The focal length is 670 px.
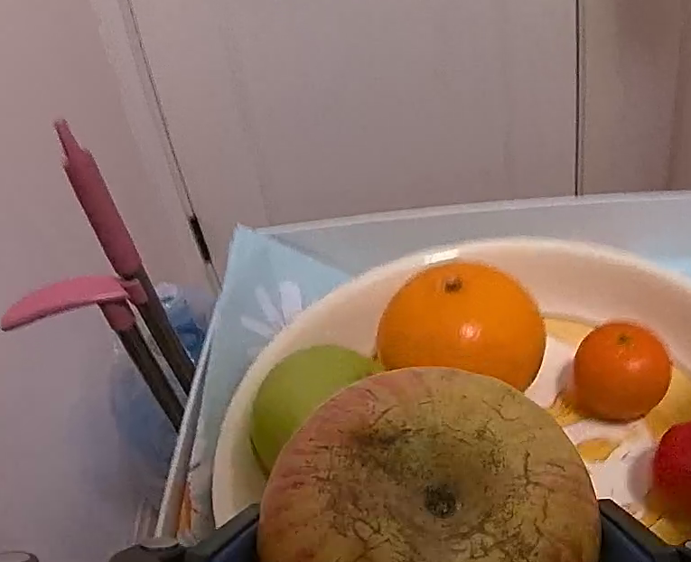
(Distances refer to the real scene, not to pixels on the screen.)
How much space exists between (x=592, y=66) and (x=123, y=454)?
3.457 ft

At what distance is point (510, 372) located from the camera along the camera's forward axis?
0.225 metres

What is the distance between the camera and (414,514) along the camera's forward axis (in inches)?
4.40

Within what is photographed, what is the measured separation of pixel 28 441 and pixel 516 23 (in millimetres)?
1000

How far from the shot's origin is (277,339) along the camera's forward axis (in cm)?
26.1

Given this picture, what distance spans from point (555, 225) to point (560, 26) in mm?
917

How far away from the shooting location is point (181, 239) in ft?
4.529

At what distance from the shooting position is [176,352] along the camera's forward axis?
0.515 meters

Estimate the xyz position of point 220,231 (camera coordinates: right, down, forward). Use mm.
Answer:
(-259, -104, 1384)

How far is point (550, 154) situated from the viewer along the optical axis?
48.40 inches

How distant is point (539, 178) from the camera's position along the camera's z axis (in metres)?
1.263

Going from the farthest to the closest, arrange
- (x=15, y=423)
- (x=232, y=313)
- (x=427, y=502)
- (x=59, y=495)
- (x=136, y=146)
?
(x=136, y=146), (x=59, y=495), (x=15, y=423), (x=232, y=313), (x=427, y=502)

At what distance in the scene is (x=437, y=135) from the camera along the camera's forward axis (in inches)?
48.28

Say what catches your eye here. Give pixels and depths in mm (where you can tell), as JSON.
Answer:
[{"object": "russet apple", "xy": [428, 530], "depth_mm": 110}, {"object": "small green apple", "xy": [294, 397]}, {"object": "mandarin", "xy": [619, 370], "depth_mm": 221}]

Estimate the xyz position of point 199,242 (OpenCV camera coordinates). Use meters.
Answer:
(-0.307, -0.084, 1.397)

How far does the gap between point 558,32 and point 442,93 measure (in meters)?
0.235

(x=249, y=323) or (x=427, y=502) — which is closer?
(x=427, y=502)

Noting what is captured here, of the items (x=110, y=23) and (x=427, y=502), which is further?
(x=110, y=23)
